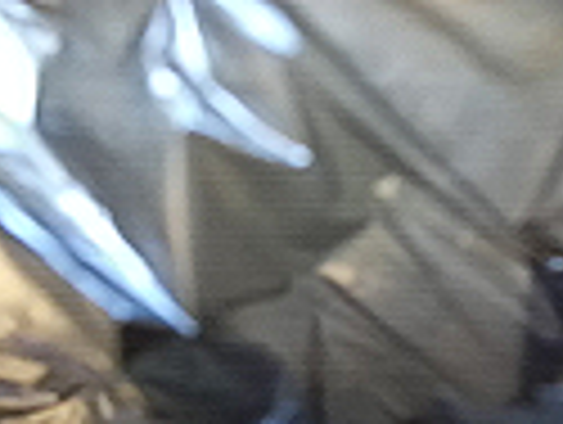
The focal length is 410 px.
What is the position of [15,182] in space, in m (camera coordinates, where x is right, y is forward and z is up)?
(-0.087, 0.141, 0.010)

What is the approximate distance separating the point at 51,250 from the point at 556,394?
0.181m

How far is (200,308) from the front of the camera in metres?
0.151

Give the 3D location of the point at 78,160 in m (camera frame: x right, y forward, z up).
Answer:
(-0.070, 0.147, 0.018)

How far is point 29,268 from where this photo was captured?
0.442 feet

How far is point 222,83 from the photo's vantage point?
15.0 cm

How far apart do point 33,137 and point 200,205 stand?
60 mm

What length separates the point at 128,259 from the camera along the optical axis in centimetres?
14.6

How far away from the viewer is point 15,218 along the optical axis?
138 mm

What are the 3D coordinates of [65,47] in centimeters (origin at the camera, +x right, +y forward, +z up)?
(-7.6, 15.0, 5.8)

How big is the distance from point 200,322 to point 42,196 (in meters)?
0.068

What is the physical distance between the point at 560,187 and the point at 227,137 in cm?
12.6

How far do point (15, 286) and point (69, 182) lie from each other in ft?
0.121

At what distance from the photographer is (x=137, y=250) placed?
0.147 metres

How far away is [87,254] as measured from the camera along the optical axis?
0.143 m

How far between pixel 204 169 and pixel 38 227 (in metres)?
0.057

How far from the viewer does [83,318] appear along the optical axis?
0.138 metres

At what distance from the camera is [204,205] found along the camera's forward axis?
0.148 meters
